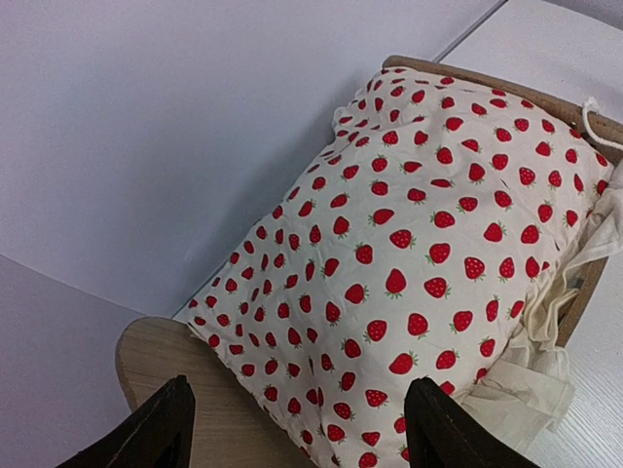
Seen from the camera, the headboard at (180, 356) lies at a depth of three hundred forty-one millimetres.
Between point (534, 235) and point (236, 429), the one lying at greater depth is point (236, 429).
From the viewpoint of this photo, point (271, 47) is four hundred thirty-six millimetres away.
